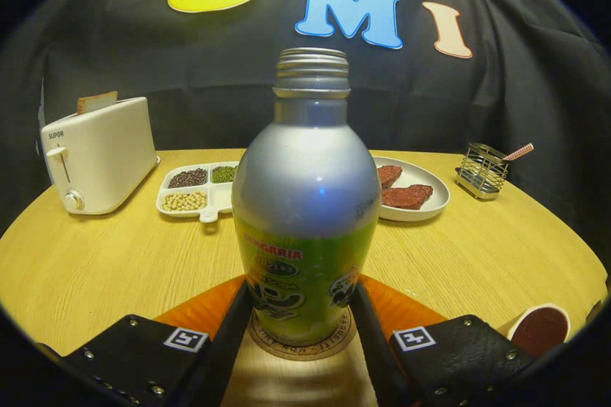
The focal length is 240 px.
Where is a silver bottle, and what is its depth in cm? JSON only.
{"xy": [306, 189], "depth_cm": 7.6}
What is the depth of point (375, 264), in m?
0.220
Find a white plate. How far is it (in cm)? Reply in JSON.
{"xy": [415, 176], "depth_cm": 39.4}
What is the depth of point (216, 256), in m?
0.223
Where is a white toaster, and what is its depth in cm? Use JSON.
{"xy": [109, 138], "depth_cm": 22.8}
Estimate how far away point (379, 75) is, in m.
0.581
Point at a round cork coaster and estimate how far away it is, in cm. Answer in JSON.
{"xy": [326, 348], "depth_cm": 12.9}
